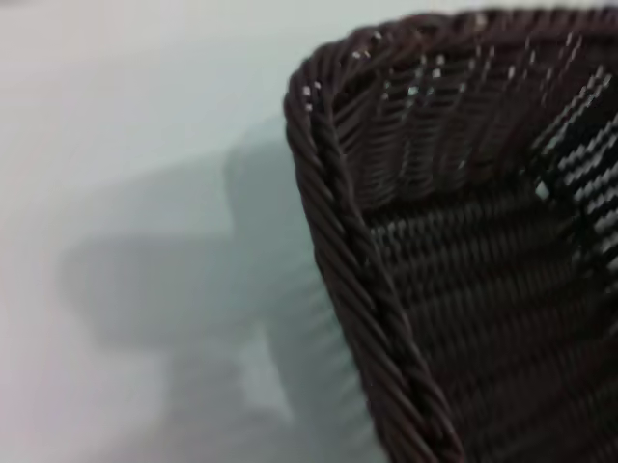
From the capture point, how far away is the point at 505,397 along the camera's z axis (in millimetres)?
320

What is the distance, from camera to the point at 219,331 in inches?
11.61

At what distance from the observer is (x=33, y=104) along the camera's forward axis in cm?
32.0

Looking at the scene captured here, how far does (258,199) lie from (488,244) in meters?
0.139

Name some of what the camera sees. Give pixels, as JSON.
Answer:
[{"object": "basket", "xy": [385, 318]}]

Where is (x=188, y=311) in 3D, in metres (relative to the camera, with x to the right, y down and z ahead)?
(-0.057, 0.039, 0.296)

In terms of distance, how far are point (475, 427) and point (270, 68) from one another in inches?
9.19

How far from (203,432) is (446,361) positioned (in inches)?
5.25

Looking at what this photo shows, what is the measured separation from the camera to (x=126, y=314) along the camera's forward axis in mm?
291

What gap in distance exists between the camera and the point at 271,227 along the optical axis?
0.320 m

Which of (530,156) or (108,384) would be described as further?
(530,156)

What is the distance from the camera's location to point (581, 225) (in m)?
0.364

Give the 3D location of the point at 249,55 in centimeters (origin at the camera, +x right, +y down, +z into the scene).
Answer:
(-3.2, -10.8, 35.5)

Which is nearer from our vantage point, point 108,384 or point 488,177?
point 108,384

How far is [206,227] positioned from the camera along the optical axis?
31.4 centimetres

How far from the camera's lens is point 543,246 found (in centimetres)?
35.9

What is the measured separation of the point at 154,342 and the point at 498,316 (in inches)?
7.45
